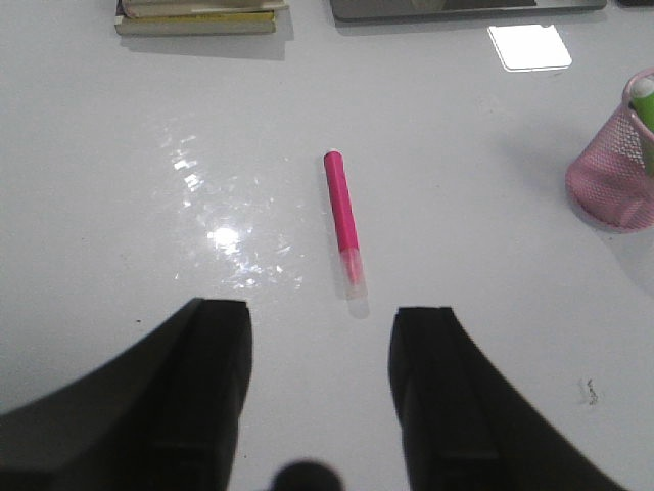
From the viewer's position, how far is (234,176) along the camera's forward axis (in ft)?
1.371

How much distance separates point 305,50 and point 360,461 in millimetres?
374

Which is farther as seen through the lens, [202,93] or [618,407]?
[202,93]

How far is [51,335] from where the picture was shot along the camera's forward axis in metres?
0.342

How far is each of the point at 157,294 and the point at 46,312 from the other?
74mm

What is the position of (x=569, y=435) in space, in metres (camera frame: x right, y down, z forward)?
(0.157, 0.138, 0.329)

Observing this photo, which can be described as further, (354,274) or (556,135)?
(556,135)

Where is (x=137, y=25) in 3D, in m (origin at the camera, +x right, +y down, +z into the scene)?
(-0.184, -0.190, 0.487)

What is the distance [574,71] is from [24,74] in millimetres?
529

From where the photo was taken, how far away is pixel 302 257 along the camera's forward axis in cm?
38.3

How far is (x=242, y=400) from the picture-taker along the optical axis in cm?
10.6

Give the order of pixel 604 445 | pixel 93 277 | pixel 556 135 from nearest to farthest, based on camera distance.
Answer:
pixel 604 445 < pixel 93 277 < pixel 556 135

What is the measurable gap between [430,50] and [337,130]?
5.73 inches

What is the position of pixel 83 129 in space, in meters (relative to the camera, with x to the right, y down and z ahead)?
(-0.210, -0.080, 0.434)

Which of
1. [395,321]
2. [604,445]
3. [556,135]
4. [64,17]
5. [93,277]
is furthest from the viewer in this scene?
[64,17]

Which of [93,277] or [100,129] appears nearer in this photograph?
[93,277]

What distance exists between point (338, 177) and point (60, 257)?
8.55 inches

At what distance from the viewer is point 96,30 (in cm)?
50.0

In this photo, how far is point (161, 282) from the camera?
0.366 meters

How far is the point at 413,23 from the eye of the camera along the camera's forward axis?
53.2 centimetres

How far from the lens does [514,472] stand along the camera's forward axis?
69 mm

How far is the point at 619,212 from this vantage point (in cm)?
39.6

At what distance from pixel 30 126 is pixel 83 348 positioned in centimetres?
21.2
